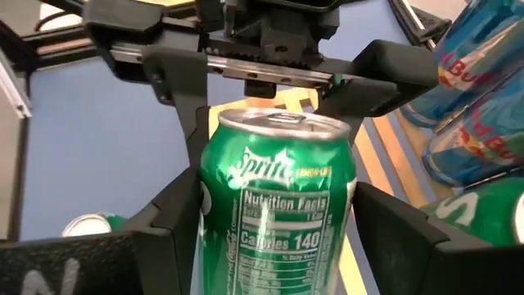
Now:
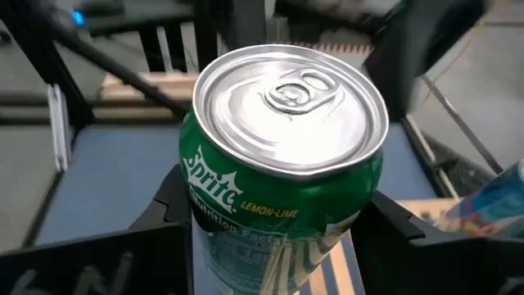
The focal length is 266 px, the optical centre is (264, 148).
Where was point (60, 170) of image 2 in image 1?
[24, 117]
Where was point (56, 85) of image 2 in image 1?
out of view
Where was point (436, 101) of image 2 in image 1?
out of view
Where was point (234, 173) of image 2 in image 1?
moved
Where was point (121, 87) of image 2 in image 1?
[59, 17]
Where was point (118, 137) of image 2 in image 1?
[73, 73]
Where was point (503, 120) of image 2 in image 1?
out of view
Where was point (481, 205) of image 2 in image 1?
[447, 41]
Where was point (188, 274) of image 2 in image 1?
on the gripper
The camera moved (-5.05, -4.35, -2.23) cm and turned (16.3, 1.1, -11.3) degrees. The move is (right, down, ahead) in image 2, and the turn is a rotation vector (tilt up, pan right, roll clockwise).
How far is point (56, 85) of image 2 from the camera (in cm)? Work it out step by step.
Same point in image 1: out of view, so can't triangulate
Estimated depth ≈ 46.6 cm
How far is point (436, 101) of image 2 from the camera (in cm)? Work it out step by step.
Same point in image 1: out of view, so can't triangulate
Estimated depth ≈ 204.8 cm
